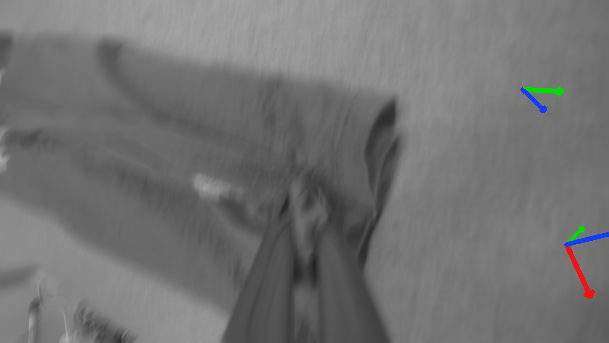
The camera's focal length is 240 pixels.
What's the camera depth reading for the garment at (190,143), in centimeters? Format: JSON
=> {"value_cm": 12}
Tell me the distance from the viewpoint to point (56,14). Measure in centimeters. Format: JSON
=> {"value_cm": 22}
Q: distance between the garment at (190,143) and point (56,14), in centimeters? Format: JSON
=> {"value_cm": 26}
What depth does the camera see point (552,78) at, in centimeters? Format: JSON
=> {"value_cm": 8}
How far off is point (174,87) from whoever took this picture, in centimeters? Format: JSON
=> {"value_cm": 13}
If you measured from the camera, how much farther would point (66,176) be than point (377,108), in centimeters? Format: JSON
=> {"value_cm": 8}
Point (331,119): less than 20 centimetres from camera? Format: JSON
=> {"value": true}
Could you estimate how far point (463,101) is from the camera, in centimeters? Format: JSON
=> {"value_cm": 9}
